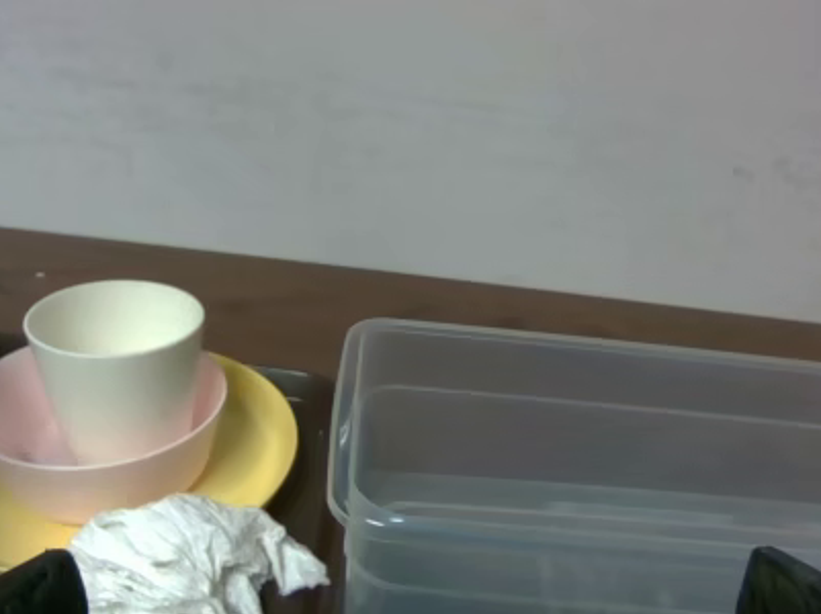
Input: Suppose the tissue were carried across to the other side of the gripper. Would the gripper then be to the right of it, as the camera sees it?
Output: No.
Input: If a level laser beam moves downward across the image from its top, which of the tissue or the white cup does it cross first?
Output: The white cup.
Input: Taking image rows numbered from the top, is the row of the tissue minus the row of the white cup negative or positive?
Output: Positive.
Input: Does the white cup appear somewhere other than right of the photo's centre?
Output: Yes.
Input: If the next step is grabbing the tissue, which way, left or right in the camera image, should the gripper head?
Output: Left.
